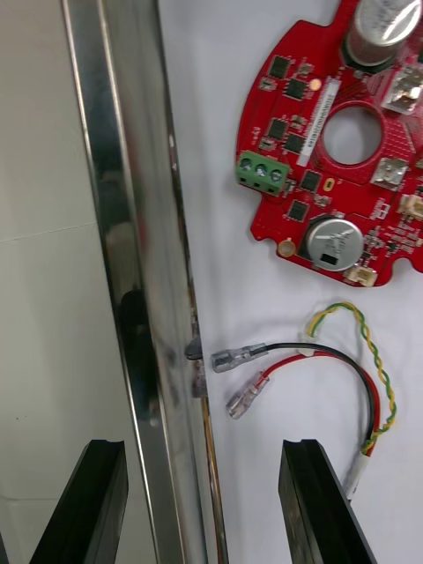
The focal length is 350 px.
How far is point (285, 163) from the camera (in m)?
0.117
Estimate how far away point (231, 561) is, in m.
0.169
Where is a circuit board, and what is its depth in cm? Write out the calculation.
Location: (310, 208)
Endpoints: (329, 25), (329, 277)
Span in the image = 277 - 25 = 252 px
Real span ~ 8.0 cm
Distance from the camera = focal length * real span / span in the image = 350 * 8.0 / 252 = 11.1 cm
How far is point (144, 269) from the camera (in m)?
0.104
